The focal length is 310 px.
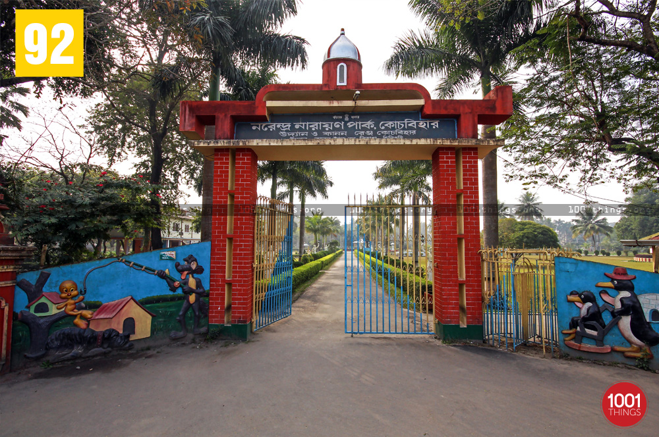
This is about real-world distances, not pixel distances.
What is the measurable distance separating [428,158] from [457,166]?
3.15 feet

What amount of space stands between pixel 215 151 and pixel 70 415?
456 centimetres

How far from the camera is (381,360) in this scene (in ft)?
16.6

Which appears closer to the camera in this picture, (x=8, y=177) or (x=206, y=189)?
(x=8, y=177)

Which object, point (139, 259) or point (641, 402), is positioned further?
point (139, 259)

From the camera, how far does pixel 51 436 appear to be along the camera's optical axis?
3303 mm

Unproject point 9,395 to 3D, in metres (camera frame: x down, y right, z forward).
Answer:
(2.41, -4.35, 4.23)

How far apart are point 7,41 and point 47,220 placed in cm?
506

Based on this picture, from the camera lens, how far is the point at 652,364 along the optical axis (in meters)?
4.73

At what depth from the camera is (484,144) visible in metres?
5.79

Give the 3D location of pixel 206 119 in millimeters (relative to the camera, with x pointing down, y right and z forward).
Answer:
(-2035, -2522, 6395)

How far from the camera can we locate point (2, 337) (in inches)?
190

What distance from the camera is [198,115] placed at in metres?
6.18

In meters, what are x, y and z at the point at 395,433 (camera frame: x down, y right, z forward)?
(2.23, 0.68, 3.24)

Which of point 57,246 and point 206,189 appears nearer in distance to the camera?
point 57,246

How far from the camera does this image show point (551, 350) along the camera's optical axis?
5.27m

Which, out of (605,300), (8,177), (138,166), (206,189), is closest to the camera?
(605,300)

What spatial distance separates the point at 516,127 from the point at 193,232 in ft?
124

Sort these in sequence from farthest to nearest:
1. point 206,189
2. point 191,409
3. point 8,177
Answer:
point 206,189 > point 8,177 > point 191,409

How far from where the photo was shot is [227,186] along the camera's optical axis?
20.2ft

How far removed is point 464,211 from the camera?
5.89 meters

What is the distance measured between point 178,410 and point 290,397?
1.34 metres

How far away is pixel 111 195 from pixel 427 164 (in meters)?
13.3
